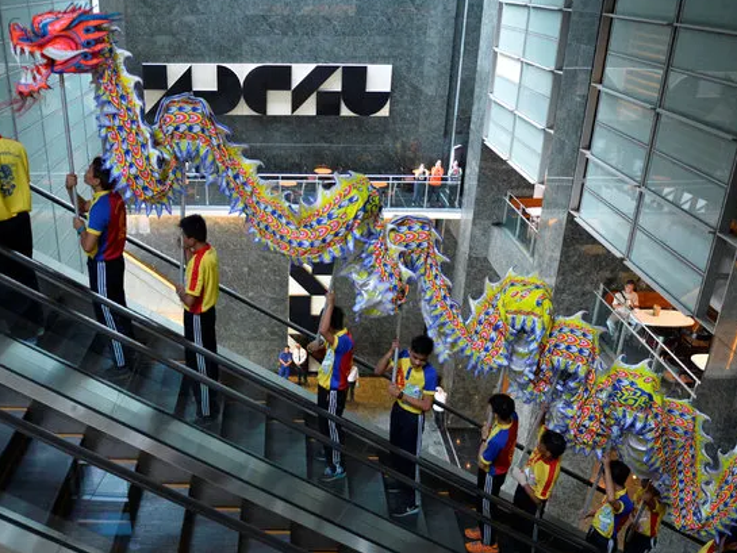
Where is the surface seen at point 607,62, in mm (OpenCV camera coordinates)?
(2654, -2369, 7792)

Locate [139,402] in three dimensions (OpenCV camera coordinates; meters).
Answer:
(-1.30, 0.71, 3.97)

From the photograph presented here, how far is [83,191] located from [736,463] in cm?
900

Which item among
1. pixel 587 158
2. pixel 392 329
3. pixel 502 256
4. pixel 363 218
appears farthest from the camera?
pixel 392 329

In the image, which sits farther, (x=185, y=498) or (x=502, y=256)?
(x=502, y=256)

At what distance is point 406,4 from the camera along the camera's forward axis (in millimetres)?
12677

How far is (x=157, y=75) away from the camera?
40.8 ft

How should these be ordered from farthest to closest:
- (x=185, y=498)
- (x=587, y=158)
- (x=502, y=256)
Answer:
(x=502, y=256)
(x=587, y=158)
(x=185, y=498)

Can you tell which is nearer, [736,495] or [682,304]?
[736,495]

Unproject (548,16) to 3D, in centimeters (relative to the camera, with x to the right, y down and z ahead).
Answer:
(239, -345, 933)

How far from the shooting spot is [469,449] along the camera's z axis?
12.2 metres

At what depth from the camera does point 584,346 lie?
4.77m

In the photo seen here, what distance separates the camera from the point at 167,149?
4466 mm

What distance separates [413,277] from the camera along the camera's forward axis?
4735mm

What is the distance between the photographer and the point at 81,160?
34.6ft

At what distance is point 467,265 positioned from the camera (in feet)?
40.7

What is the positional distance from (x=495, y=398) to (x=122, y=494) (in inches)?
93.0

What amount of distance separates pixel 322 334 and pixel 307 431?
120 cm

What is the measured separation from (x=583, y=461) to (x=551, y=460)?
409 cm

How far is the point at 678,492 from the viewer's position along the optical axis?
4889mm

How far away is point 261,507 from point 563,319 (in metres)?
2.37

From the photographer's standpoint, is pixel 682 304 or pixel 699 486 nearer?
pixel 699 486

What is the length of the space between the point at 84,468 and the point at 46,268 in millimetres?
1105
